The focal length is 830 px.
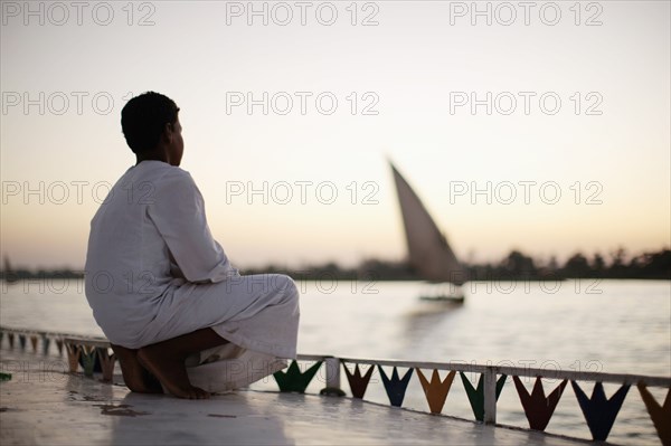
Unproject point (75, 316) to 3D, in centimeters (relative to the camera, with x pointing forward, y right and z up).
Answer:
(2958, -928, -335)

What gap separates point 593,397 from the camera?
2.19 metres

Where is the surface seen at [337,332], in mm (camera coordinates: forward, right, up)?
(23875, 48, -3158)

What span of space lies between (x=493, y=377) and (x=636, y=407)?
479cm

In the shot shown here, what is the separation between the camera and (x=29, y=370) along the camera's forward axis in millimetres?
3934

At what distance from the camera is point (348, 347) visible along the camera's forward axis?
62.1ft

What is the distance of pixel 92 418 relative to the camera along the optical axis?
2064 mm

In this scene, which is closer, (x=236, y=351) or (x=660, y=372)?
(x=236, y=351)

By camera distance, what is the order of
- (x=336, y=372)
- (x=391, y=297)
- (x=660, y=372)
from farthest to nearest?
(x=391, y=297) > (x=660, y=372) > (x=336, y=372)

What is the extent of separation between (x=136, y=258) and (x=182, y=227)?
17 cm

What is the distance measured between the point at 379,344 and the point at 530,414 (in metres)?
17.8

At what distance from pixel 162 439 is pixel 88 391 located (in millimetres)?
1090

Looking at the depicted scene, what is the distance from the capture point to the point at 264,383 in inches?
345

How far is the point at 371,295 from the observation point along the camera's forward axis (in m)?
62.4

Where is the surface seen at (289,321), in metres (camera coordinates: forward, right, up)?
(2.56, -0.14, -0.30)

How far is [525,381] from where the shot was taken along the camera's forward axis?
8.47 meters

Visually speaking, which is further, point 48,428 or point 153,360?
point 153,360

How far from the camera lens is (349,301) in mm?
55312

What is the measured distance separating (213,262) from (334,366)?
0.81 metres

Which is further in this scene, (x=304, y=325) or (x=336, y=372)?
(x=304, y=325)

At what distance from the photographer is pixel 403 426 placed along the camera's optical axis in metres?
2.24

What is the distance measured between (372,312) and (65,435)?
118 feet

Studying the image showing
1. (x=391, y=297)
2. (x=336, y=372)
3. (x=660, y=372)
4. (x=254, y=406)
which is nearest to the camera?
(x=254, y=406)
